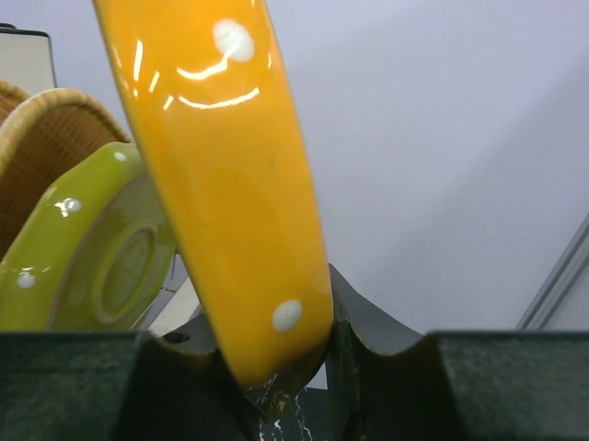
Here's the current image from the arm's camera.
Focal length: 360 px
Q1. How far into the scene is pixel (559, 187), counting from the camera? Report lengths in inches. Tell me briefly.
A1. 20.7 in or so.

Q2. pixel (319, 316) vs pixel (411, 220), which is further away
Tell me briefly.
A2. Pixel (411, 220) is further.

Q3. Which of these is closer to the viewer: pixel (539, 272) or pixel (410, 172)? Tell me briefly.
A3. Pixel (410, 172) is nearer.

Q4. Where along the depth axis is pixel (88, 235), counting from the camera? Report lengths in inches. Tell me briefly.
A4. About 7.9 in from the camera.

Q5. Depth reading at pixel (49, 190)? Report lengths in inches. Tell me briefly.
A5. Somewhere near 7.6 in.

